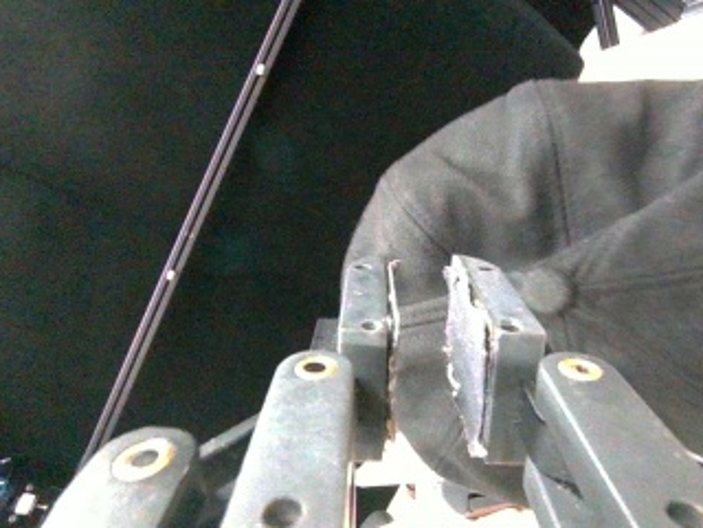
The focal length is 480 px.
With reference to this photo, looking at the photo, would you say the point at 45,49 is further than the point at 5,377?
No

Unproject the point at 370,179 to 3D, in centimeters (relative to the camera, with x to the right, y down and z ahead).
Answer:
(5.0, -21.7, 122.5)

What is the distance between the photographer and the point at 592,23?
4.246ft

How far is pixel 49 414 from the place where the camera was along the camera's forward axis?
1168 mm

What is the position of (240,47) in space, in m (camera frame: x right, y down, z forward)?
(-0.247, -0.485, 1.079)

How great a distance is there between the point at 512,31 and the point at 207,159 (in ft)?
2.749

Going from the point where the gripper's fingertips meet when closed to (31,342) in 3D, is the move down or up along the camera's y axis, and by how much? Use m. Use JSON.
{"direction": "down", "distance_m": 0.171}

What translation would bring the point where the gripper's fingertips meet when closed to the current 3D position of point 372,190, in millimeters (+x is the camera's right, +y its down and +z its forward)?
(41, -197, 1122)

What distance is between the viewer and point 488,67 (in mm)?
1224

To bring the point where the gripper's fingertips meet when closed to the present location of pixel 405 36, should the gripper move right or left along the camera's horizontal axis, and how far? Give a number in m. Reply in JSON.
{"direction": "right", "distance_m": 0.118}

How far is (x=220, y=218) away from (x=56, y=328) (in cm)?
44.6

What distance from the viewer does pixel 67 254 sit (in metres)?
1.092

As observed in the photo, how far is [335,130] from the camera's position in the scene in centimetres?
117.6

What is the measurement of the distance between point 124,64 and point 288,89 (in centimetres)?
34.9

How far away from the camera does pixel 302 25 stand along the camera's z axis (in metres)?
1.106

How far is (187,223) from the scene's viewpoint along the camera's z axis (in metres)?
1.121

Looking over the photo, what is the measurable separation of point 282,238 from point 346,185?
0.683 feet

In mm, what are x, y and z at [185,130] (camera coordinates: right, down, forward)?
(-370, -299, 1090)

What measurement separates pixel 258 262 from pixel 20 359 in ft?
1.876

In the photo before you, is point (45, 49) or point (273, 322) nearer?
point (45, 49)

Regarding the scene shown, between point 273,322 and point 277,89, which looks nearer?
point 277,89

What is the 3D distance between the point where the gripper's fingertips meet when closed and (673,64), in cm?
54.3

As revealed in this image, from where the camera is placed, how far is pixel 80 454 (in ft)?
3.969

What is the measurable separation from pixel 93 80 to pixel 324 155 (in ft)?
1.686

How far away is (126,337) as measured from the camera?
3.816ft
